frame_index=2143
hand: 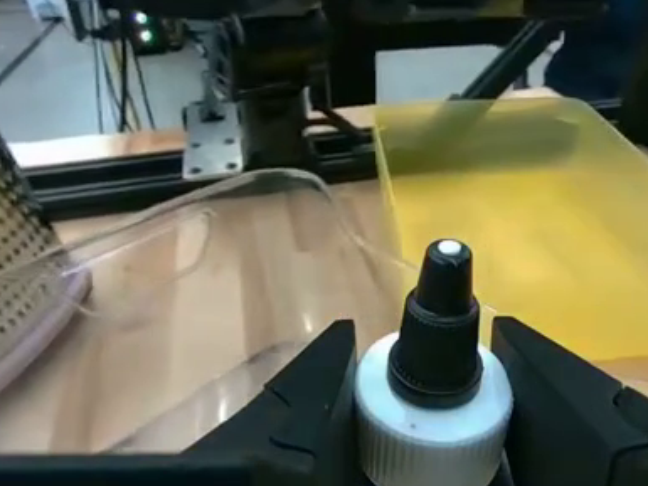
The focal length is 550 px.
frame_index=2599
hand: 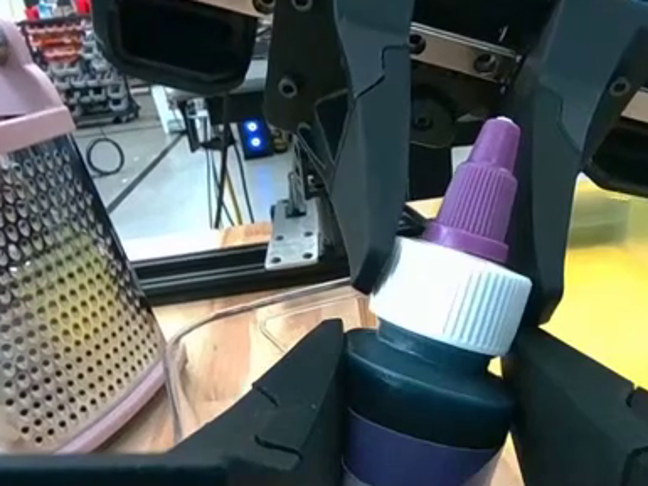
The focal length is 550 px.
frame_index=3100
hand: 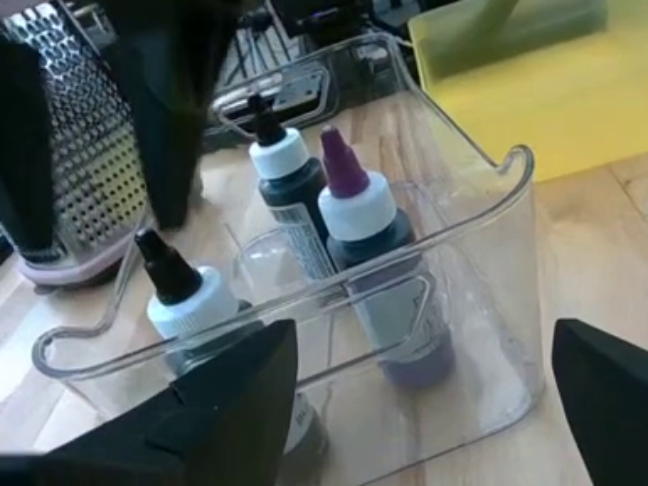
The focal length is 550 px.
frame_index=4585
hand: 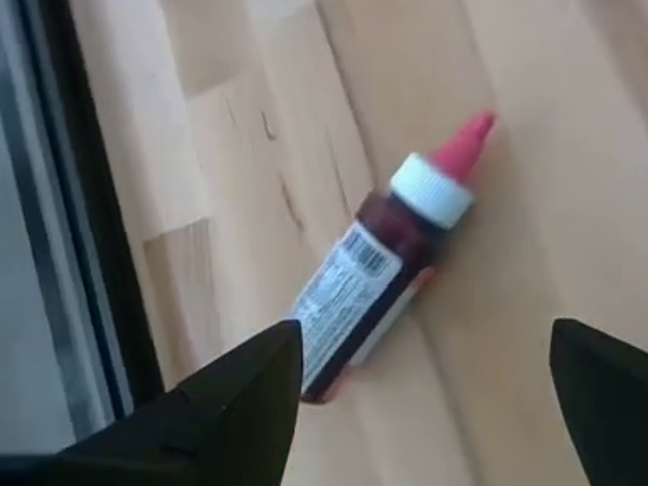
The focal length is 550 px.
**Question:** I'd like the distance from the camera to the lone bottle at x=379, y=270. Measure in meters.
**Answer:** Roughly 0.183m.

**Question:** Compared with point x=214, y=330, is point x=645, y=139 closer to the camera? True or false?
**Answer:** true

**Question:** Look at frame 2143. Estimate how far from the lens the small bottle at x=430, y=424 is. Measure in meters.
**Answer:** That's 0.077m.

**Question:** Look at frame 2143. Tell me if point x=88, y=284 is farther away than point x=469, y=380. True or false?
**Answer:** true

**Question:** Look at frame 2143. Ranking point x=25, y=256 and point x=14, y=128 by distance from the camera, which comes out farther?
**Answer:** Point x=14, y=128 is further.

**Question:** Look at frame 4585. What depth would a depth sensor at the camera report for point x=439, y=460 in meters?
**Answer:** Approximately 0.206m.

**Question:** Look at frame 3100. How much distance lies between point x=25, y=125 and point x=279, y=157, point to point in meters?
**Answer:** Just about 0.112m.

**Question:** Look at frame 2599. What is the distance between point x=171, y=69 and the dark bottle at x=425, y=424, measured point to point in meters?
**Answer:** Roughly 0.119m.

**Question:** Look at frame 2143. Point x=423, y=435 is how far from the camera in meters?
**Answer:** Its depth is about 0.075m.

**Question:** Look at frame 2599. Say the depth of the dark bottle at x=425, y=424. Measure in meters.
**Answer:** About 0.079m from the camera.

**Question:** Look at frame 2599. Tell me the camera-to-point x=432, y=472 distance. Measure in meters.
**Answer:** 0.080m from the camera.

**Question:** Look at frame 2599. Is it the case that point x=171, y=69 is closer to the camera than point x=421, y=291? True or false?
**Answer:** false

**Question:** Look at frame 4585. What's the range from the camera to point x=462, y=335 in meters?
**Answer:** I'd estimate 0.201m.

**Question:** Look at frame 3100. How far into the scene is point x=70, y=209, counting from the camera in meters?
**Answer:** I'd say 0.417m.

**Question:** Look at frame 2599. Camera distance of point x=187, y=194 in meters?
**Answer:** Roughly 3.331m from the viewpoint.

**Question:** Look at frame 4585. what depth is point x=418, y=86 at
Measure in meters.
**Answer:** About 0.207m from the camera.

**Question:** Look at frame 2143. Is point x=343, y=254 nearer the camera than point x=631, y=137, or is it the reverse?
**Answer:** That's point x=343, y=254.

